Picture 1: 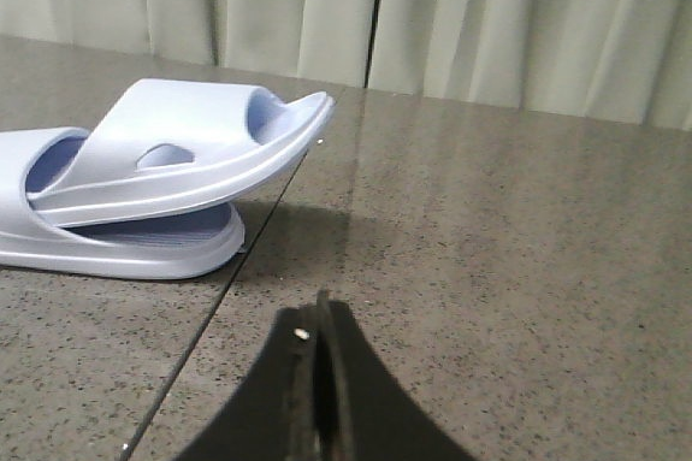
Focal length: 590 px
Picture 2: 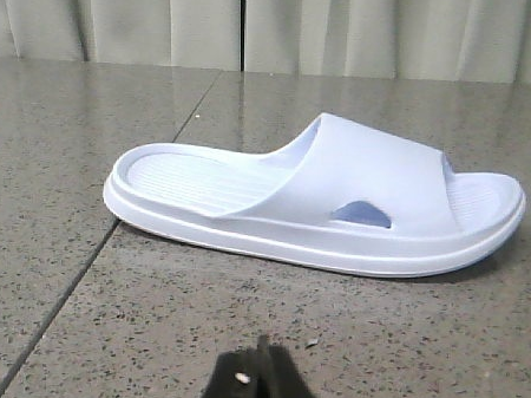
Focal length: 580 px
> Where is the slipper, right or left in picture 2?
Right.
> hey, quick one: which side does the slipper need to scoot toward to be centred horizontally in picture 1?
Right.
